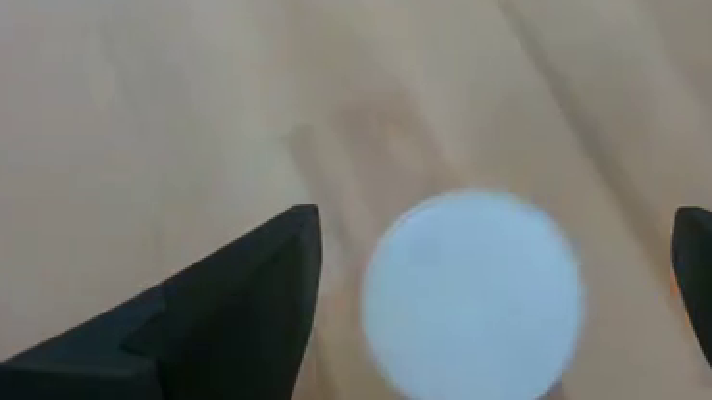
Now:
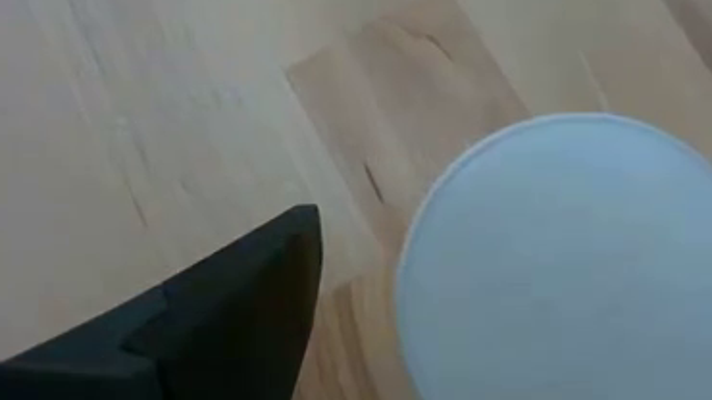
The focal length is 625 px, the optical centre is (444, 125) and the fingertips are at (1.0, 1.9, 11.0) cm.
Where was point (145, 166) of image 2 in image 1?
[174, 204]
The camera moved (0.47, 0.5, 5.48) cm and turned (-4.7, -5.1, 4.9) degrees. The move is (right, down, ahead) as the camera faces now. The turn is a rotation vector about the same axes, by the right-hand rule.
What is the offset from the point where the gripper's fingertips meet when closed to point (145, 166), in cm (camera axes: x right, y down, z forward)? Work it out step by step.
Match in image 1: (174, 204)
Lens distortion: small
Corrected for the turn = (174, 204) rotated by (4.7, 5.1, -4.9) degrees = (245, 170)
Parallax in x = 245 − 145 = 100 px
Pixels from centre = 245 − 444 = -199 px
Depth = (focal length × move right − pixels from centre × move ahead) / parallax = (625 × 0.47 − (-199) × 5.48) / 100 = (293.75 − (-1090.52)) / 100 = 1384.27 / 100 = 13.8 cm
Right of the camera = (x − centre x) × depth / focal length = (145 − 444) × 13.8 / 625 = -6.6 cm
Down from the camera = (y − centre y) × depth / focal length = (166 − 125) × 13.8 / 625 = 0.9 cm
Offset = (right, down, depth) − fingertips = (-6.6, 0.9, 13.8) − (1.0, 1.9, 11.0) = (-7.6, -1.0, 2.8) cm
Is that point where the fingertips would close? no
